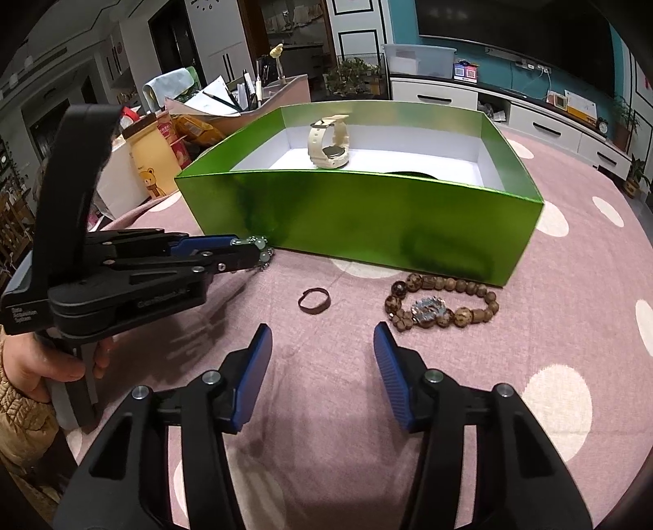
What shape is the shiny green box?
Rectangular, with an open top
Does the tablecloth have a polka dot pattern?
Yes, it does.
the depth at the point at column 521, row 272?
About 151 mm.
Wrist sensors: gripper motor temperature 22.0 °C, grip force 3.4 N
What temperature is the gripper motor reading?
22.0 °C
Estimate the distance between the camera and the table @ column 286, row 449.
About 106 mm.
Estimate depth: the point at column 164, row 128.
About 339 mm.
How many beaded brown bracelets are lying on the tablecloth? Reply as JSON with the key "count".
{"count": 1}
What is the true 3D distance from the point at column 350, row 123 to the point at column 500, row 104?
About 1716 mm.
